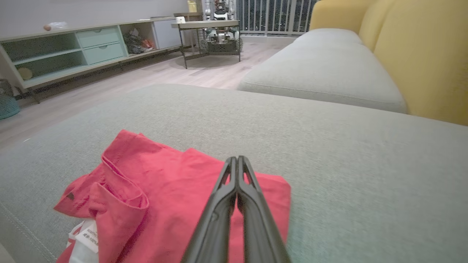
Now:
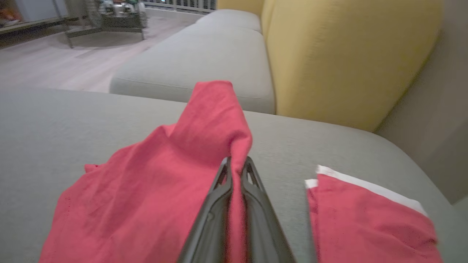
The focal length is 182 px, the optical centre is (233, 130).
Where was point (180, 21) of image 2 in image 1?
[270, 45]
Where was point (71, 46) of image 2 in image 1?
[185, 67]
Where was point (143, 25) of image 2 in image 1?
[240, 49]
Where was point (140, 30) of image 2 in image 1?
[238, 54]
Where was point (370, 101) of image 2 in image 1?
out of view
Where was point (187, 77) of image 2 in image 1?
[308, 82]
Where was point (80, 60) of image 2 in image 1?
[193, 77]
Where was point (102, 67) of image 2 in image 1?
[209, 82]
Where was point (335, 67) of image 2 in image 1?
out of view
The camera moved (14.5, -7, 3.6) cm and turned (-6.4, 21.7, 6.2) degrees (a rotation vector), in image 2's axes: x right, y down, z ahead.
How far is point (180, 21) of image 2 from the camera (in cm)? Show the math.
Match in image 1: (270, 45)
Lens distortion: small
Without the rotation = (270, 45) rotated by (6.4, -21.7, -6.2) degrees = (189, 18)
Shift in x = 189 − 180 = 9 px, too small to triangulate
Depth by eye ≈ 289.1 cm
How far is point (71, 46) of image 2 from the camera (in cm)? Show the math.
Match in image 1: (185, 67)
Lens distortion: too large to triangulate
Depth by eye ≈ 163.5 cm
